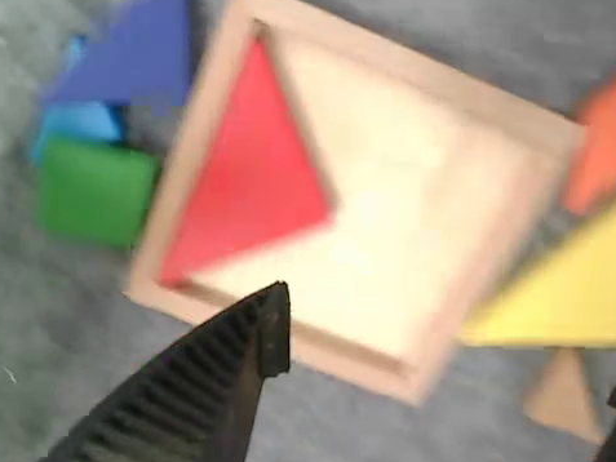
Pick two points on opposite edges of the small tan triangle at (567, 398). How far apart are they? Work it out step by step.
True size ~ 2.7 cm
Opposite edges: (525, 410), (591, 392)
Size in pixels = sqrt((591 - 525)**2 + (410 - 392)**2) = 68 px
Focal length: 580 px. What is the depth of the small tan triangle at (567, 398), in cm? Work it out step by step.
Depth = focal length * true size / size in pixels = 580 * 2.7 / 68 = 23.0 cm
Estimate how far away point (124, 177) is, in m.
0.20
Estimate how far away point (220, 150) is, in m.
0.20
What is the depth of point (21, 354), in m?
0.24
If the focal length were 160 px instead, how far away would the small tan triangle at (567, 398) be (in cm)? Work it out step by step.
Depth = focal length * true size / size in pixels = 160 * 2.7 / 68 = 6.4 cm
